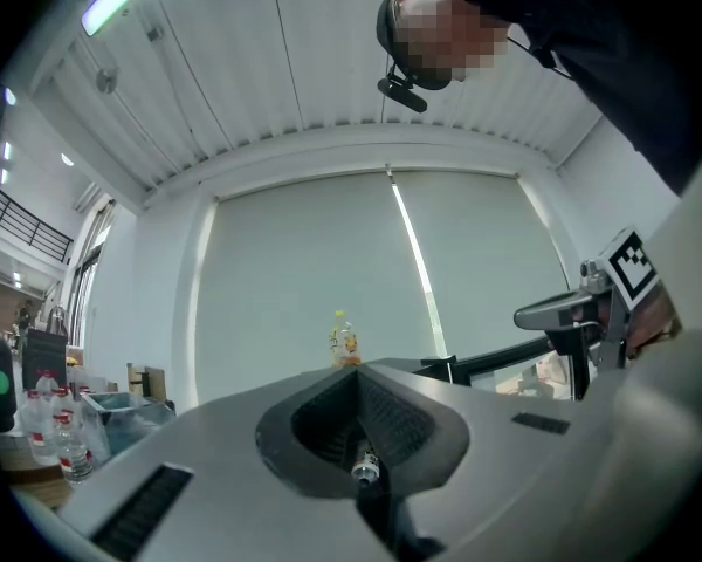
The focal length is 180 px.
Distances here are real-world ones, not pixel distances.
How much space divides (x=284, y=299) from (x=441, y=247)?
4.246 feet

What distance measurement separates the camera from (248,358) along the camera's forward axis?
1109 millimetres

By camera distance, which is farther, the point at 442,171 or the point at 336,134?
the point at 442,171

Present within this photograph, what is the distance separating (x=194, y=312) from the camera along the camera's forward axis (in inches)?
47.33

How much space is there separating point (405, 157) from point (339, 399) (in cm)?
197.8

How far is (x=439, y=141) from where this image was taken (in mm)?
1397

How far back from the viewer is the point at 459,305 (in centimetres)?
118.6

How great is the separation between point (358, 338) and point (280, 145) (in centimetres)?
185.5

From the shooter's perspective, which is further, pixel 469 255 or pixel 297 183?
pixel 297 183

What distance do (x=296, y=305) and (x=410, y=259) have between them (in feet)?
2.994

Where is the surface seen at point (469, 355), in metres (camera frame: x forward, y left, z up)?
(1.074, -0.854, -0.543)

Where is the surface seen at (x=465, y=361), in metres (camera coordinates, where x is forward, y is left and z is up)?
(0.398, -0.303, -0.216)

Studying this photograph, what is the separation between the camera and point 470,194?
1.512m

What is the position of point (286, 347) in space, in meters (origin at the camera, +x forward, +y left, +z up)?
(1.133, 0.446, -0.457)

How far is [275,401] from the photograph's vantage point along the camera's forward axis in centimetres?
6.5

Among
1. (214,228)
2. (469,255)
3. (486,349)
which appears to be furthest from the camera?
(214,228)

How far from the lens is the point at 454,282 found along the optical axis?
4.058ft

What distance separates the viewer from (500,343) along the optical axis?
3.558 ft

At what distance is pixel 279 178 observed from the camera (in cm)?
150.6

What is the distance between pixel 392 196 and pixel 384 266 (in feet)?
2.371

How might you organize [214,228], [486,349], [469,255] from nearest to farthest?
[486,349]
[469,255]
[214,228]

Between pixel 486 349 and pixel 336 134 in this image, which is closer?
pixel 486 349

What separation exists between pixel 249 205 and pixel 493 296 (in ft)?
7.792
